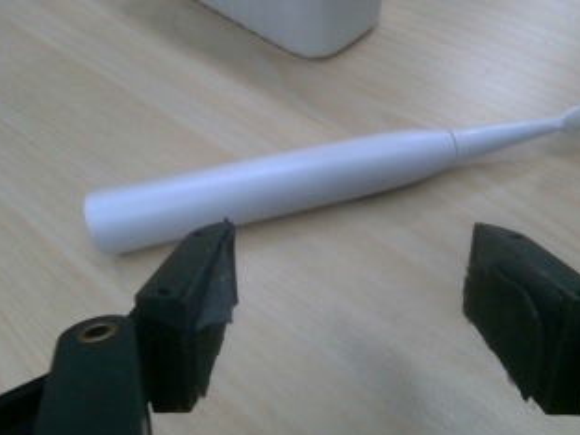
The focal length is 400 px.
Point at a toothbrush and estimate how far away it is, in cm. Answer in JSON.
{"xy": [141, 215], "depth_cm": 15.6}
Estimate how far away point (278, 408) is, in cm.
13.6
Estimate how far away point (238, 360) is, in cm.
14.4
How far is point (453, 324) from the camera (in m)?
0.150
